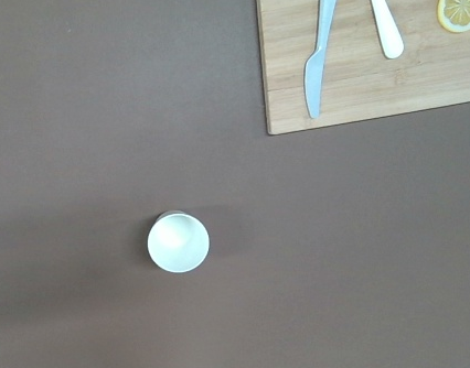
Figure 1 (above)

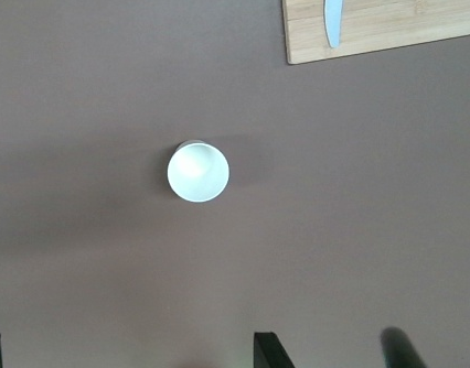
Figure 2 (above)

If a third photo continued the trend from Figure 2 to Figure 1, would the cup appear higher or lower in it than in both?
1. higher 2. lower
2
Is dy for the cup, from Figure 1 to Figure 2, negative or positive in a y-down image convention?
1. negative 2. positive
1
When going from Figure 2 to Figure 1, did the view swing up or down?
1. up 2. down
1
